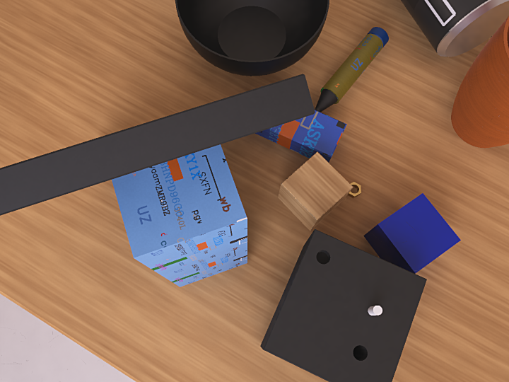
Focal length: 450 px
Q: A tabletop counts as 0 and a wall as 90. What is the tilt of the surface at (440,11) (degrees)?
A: Roughly 66°
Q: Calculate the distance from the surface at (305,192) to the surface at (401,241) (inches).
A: Roughly 2.6 in
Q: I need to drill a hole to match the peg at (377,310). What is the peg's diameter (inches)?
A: Roughly 0.2 in
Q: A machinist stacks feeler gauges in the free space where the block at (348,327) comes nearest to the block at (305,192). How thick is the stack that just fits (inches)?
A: Roughly 0.5 in
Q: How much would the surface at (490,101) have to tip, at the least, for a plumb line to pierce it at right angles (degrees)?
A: Roughly 87°
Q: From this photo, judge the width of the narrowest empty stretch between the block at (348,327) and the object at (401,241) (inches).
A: Roughly 0.2 in
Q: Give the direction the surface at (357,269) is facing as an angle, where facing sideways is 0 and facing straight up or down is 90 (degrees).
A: Roughly 90°
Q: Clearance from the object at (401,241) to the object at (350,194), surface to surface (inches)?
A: Roughly 1.0 in
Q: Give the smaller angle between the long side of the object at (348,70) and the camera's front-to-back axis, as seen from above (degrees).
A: Roughly 35°
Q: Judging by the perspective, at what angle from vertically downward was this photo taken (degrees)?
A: Roughly 17°
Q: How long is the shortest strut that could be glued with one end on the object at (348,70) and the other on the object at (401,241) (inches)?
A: Roughly 3.6 in
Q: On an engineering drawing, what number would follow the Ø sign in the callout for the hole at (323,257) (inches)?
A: Roughly 0.3 in
